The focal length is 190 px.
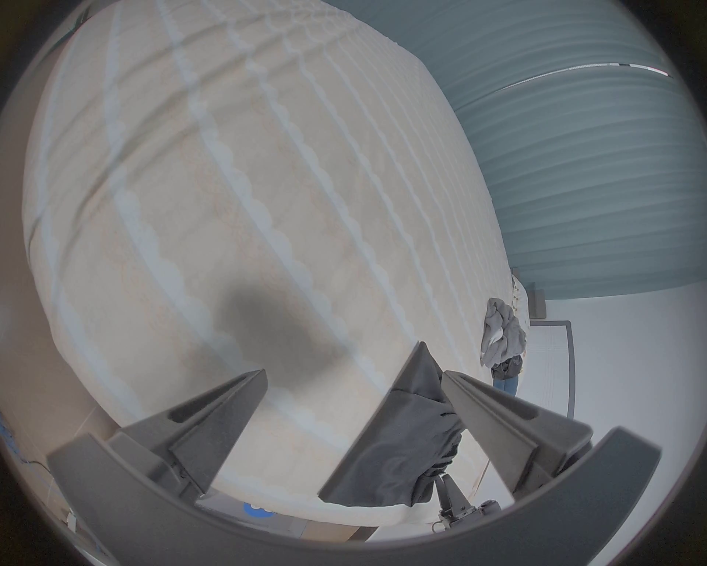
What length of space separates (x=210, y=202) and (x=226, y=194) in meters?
0.01

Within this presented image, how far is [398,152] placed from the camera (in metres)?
0.27

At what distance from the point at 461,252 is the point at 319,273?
1.195 ft

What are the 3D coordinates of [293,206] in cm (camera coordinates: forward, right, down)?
(15.2, -4.9, -6.5)

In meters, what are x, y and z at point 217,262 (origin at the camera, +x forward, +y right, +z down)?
(0.111, -0.090, -0.014)

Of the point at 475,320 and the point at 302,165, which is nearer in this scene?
the point at 302,165

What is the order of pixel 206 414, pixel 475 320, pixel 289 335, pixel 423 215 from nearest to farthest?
pixel 206 414
pixel 289 335
pixel 423 215
pixel 475 320

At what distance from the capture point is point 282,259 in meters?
0.14

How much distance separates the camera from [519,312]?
918mm

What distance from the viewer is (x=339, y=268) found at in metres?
0.18

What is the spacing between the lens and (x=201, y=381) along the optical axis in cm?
9.5

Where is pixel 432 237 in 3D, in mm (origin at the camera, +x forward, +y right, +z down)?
(303, 136, -76)

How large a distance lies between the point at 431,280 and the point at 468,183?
1.686 ft

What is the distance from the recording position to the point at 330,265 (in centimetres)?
17.1

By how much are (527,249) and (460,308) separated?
58.50 inches

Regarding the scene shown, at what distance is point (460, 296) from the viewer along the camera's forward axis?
36.7 cm

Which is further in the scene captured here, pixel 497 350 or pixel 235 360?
pixel 497 350

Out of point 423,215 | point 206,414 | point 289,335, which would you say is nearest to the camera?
point 206,414

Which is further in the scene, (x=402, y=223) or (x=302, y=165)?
(x=402, y=223)

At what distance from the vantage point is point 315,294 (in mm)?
159

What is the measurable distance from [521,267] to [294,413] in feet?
6.42

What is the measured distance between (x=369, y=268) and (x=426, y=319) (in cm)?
13.4

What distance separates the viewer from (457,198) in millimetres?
431
